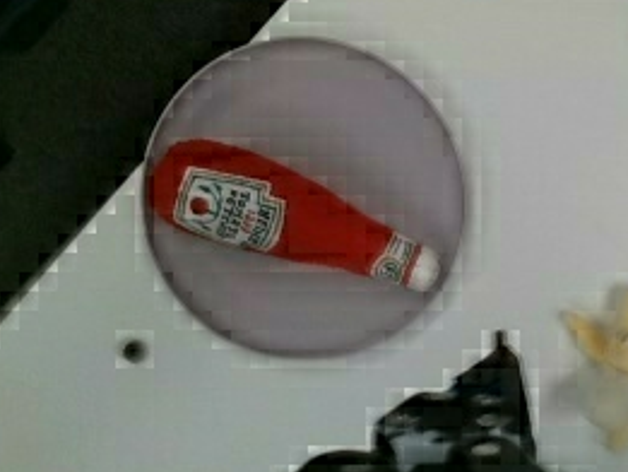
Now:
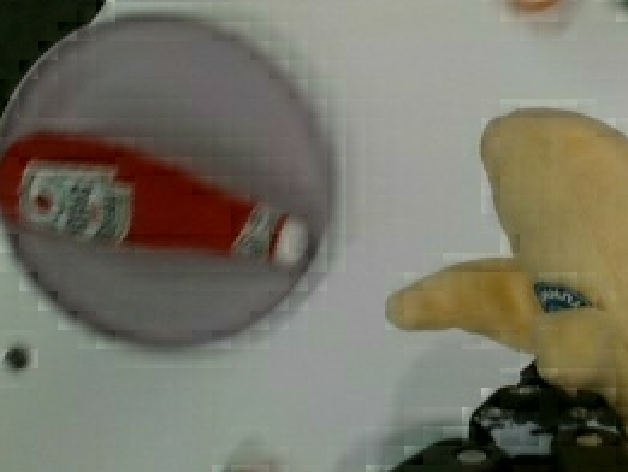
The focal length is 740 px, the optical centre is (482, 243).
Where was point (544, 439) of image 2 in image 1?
on the gripper
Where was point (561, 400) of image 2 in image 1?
on the gripper
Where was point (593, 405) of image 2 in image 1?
on the gripper
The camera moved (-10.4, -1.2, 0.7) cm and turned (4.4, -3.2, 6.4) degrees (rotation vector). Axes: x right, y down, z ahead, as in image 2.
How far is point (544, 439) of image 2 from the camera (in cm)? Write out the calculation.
In image 1: it moves with the camera, so can't triangulate
Depth ≈ 11.5 cm
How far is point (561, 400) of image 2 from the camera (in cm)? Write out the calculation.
In image 1: it moves with the camera, so can't triangulate
Depth ≈ 13.6 cm
